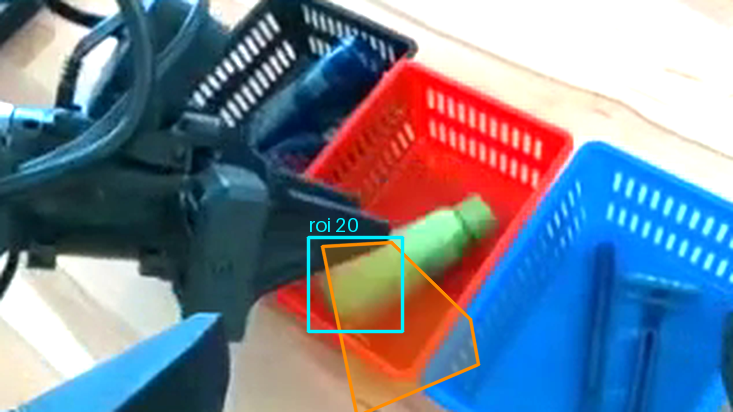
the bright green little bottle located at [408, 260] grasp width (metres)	0.032
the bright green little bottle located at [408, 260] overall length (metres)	0.099
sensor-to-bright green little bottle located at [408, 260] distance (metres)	0.376
